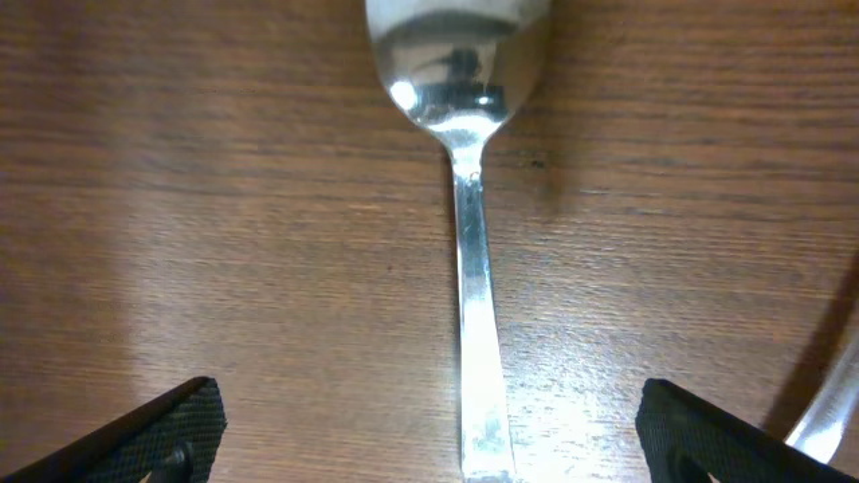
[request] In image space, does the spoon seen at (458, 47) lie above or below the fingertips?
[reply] above
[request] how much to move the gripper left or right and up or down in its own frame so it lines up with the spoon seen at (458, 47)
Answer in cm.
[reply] 0.7cm right and 7.0cm up
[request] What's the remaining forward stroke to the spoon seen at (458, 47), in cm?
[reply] 3.4cm
